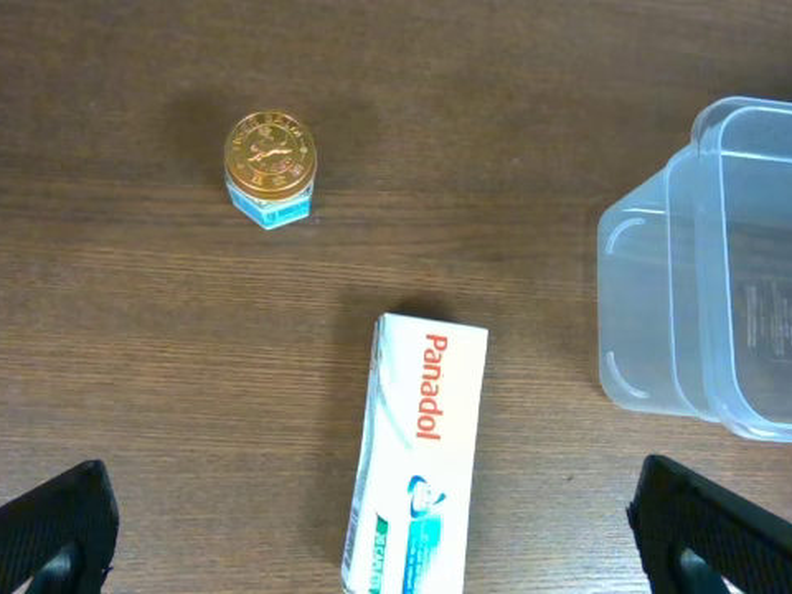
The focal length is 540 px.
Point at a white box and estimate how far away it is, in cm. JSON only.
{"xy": [408, 520], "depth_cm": 23.1}
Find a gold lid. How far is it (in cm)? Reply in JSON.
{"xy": [269, 147], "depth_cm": 23.2}
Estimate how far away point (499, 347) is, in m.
0.283
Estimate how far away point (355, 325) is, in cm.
27.5
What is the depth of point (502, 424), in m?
0.276
